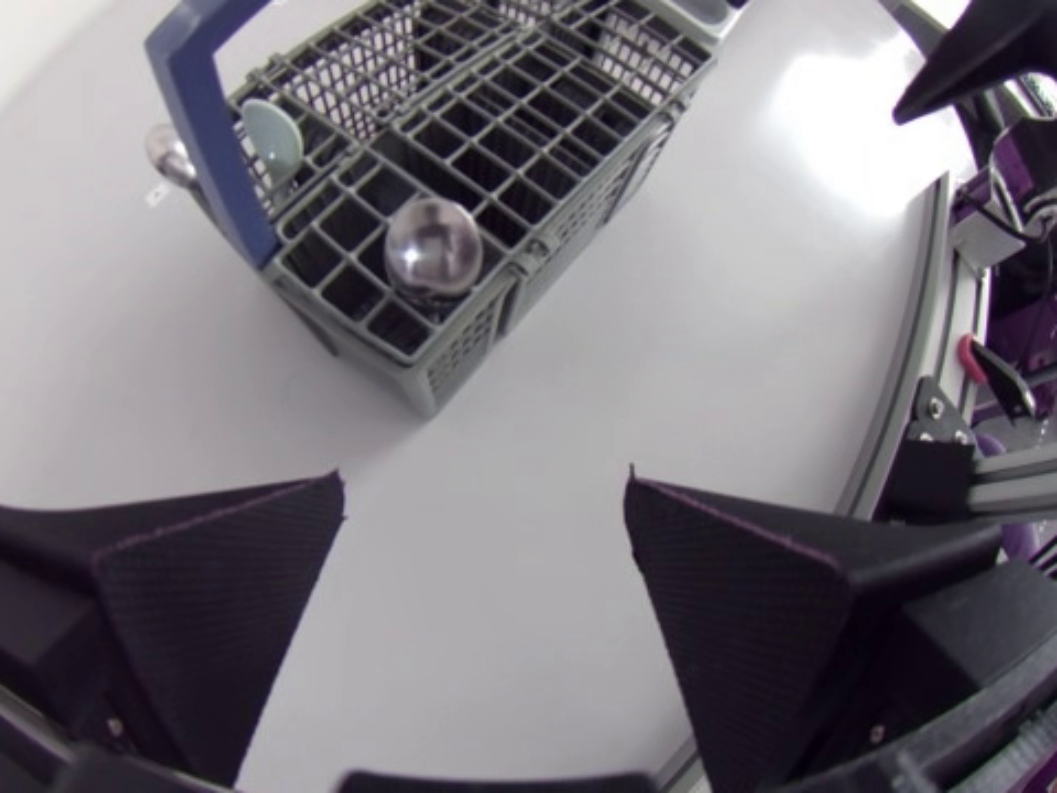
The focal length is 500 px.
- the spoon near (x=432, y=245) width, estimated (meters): 0.029
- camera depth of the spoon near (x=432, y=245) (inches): 5.4
